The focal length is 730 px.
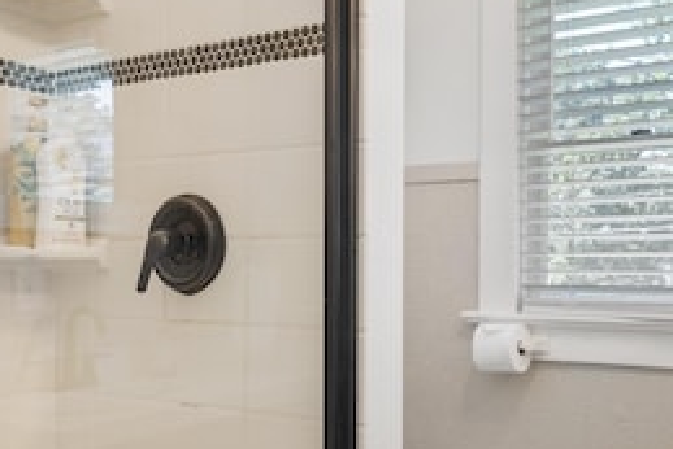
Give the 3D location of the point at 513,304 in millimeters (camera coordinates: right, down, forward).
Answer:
(502, 227, 1973)

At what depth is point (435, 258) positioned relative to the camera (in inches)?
84.6

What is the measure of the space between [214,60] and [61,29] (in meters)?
0.34

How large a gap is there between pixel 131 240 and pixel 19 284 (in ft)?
0.75

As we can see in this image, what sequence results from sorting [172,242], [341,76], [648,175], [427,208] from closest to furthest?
[341,76] → [172,242] → [648,175] → [427,208]

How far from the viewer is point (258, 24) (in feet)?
4.20

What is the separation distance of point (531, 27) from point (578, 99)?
9.8 inches

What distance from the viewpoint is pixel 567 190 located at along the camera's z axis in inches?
75.5

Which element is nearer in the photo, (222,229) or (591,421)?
(222,229)

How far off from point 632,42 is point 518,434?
1.11 m

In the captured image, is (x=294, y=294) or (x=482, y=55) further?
(x=482, y=55)

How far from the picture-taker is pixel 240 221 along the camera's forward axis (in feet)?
4.24

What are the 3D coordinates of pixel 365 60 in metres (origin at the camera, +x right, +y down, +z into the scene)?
(0.05, -0.25, 1.15)

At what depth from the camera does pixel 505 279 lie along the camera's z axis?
6.53 feet

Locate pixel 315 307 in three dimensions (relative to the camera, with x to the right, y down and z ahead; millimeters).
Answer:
(-23, 136, 1192)

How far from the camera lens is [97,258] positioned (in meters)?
1.46

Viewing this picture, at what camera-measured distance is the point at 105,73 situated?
1.47 meters

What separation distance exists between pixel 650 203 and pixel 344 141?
3.37 ft

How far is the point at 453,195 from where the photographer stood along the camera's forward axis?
2.12m

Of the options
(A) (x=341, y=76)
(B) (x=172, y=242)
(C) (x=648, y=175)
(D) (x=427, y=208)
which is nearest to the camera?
(A) (x=341, y=76)

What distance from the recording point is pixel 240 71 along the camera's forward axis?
4.27ft

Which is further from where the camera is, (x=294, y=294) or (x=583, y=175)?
(x=583, y=175)

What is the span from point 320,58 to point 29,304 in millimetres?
744
